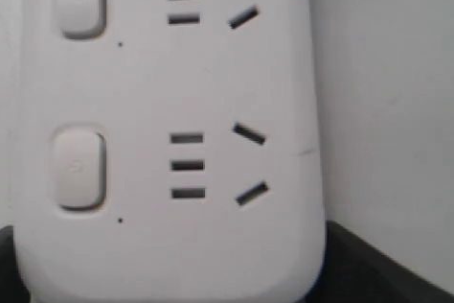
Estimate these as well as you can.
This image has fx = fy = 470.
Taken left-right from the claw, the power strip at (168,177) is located 0.1 cm to the left.
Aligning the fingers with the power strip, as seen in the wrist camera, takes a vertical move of 3.4 cm up.
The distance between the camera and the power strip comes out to 9.5 cm.
